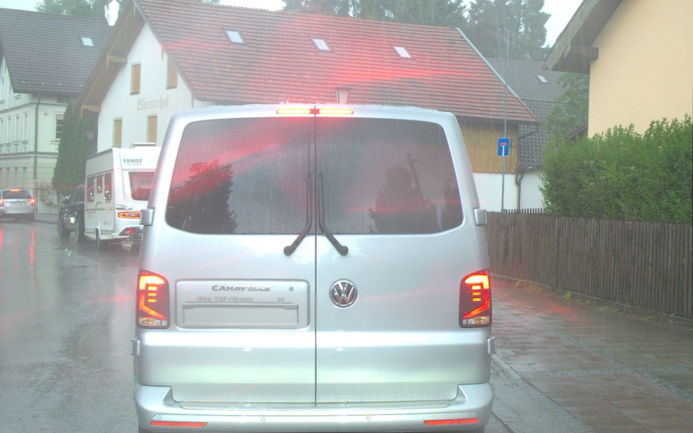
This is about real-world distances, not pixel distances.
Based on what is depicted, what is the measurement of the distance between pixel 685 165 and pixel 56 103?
2361 inches

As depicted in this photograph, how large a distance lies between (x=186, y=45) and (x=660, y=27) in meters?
29.4

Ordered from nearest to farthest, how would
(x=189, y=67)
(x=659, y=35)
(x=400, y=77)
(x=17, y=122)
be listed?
(x=659, y=35)
(x=189, y=67)
(x=400, y=77)
(x=17, y=122)

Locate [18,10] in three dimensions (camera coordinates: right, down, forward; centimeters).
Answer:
(-1981, -1216, 7517)

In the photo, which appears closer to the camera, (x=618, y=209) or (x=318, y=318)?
(x=318, y=318)

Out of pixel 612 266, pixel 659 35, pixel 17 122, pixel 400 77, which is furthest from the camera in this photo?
pixel 17 122

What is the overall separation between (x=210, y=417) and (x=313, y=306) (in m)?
0.73

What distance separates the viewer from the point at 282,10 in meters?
53.3

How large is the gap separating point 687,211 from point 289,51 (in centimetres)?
3780

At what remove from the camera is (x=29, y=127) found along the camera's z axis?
7398cm

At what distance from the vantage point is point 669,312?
45.1 ft

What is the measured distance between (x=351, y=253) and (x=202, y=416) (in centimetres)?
104

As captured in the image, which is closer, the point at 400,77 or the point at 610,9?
the point at 610,9

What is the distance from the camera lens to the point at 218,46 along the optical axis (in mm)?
48971

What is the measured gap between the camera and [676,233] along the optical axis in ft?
44.4

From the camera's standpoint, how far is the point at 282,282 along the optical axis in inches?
236

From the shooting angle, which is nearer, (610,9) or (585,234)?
(585,234)

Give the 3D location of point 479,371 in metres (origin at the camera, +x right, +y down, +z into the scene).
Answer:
(0.65, 0.77, 5.99)

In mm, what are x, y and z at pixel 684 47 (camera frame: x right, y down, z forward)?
(5724, -2762, 20818)

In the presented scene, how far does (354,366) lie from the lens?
5.94m

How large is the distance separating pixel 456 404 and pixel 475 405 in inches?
3.6

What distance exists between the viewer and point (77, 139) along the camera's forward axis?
204 feet

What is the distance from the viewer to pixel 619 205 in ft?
51.6
